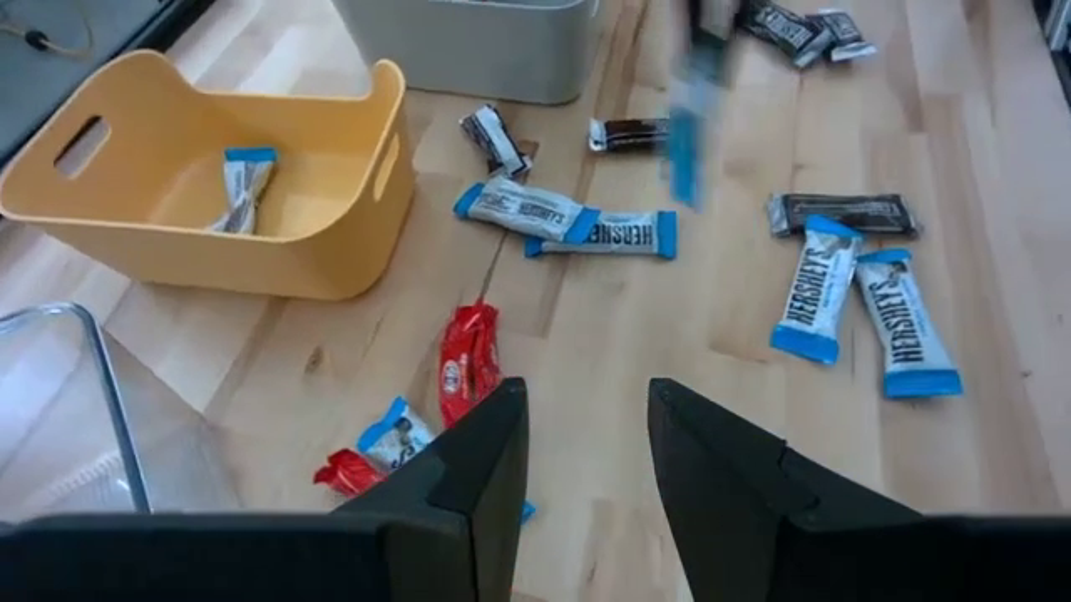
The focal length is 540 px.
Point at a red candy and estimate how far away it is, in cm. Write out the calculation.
Pixel: (471, 375)
Edge pixels: (441, 364), (496, 361)
Apparent size = sqrt((496 - 441)**2 + (364 - 361)**2) = 55 px
True size ~ 3.0 cm
Depth = focal length * true size / apparent size = 540 * 3.0 / 55 = 29.5 cm
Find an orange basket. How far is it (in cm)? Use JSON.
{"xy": [131, 206], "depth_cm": 35.4}
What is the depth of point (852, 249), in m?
0.308
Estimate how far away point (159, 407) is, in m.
0.300
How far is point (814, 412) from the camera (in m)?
0.277
